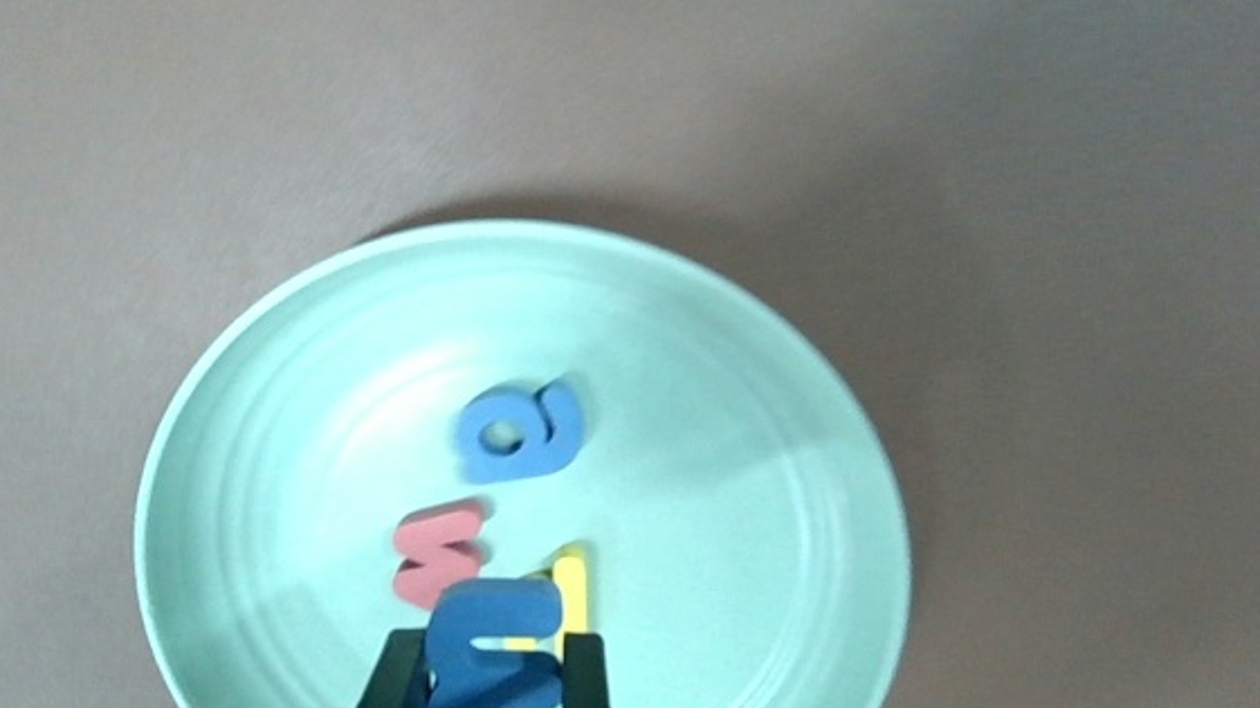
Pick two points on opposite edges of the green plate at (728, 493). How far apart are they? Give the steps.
Physical span ≈ 18.9 cm
Edges: (140, 492), (899, 502)
Span in the image = √((899 − 140)² + (502 − 492)²) = 759 px
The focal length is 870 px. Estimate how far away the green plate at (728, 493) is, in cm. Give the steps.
Distance from the camera = focal length × physical span / span in the image = 870 × 18.9 / 759 = 21.7 cm
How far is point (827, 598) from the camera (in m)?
0.232
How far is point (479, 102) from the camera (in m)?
0.214
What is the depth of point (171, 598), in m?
0.236
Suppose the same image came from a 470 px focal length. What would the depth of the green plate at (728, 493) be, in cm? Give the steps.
Distance from the camera = focal length × physical span / span in the image = 470 × 18.9 / 759 = 11.7 cm
